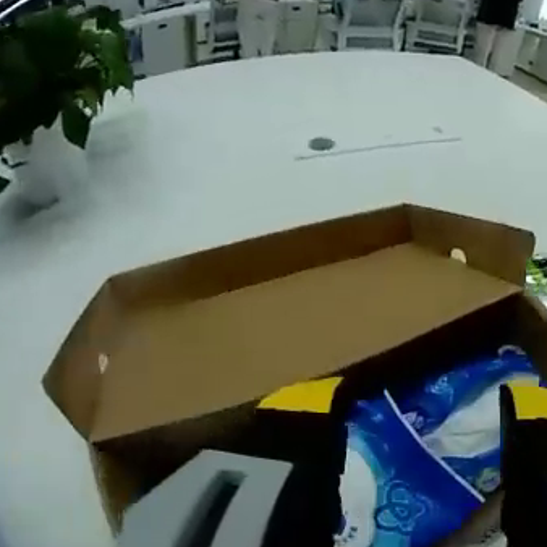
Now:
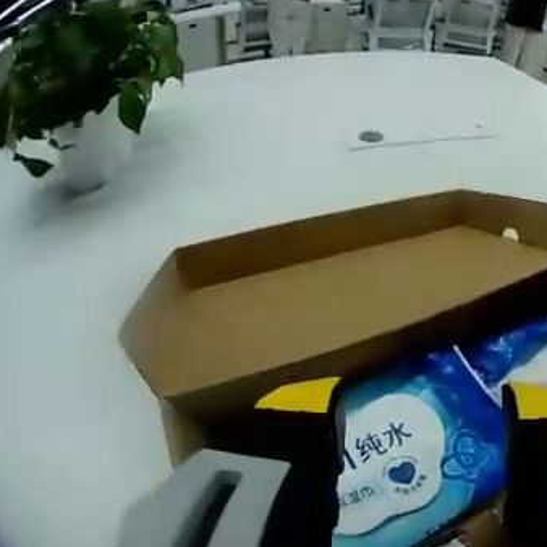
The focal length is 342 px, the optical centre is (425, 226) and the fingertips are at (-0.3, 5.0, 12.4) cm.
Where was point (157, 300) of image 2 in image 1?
[86, 336]
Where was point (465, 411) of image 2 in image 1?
[397, 462]
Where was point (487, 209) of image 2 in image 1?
[434, 227]
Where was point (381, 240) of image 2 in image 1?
[319, 262]
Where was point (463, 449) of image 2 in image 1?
[397, 500]
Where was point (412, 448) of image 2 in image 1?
[343, 498]
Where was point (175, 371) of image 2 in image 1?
[104, 413]
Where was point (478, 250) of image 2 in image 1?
[425, 272]
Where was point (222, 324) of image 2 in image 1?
[155, 360]
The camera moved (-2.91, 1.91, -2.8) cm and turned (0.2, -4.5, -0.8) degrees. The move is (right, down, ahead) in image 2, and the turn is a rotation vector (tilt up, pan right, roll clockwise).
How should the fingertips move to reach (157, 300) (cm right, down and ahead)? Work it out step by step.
Same point in image 1: (86, 336)
Lens distortion: too large to triangulate
Estimated depth ≈ 17.3 cm
Right of the camera ≈ -18.0 cm
Down from the camera ≈ 5.0 cm
From the fingertips = (right, down, depth) - fingertips = (-18.0, 5.0, 17.3) - (-0.3, 5.0, 12.4) = (-17.7, 0.0, 4.9) cm
Between the fingers? no
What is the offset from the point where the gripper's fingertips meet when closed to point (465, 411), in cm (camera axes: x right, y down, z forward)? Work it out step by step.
Same point in image 1: (397, 462)
Lens distortion: too large to triangulate
Estimated depth ≈ 18.6 cm
Right of the camera ≈ 2.4 cm
Down from the camera ≈ 11.4 cm
From the fingertips = (right, down, depth) - fingertips = (2.4, 11.4, 18.6) - (-0.3, 5.0, 12.4) = (2.7, 6.4, 6.2) cm
Between the fingers? no
